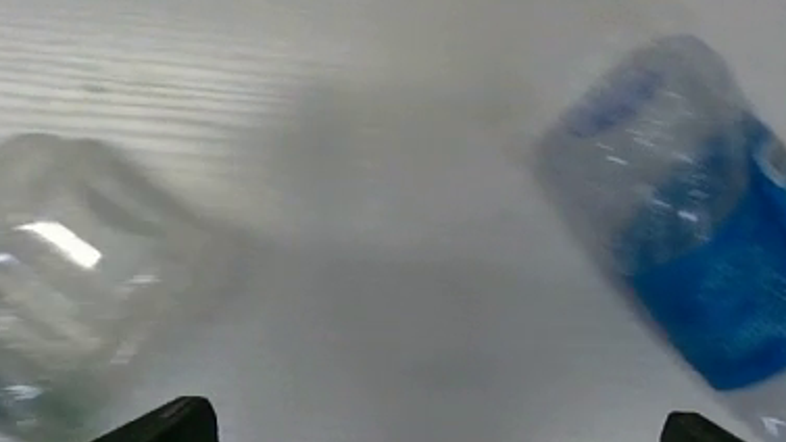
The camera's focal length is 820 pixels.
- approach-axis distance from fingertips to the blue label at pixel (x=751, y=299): 92 mm
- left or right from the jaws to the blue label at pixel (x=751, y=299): right
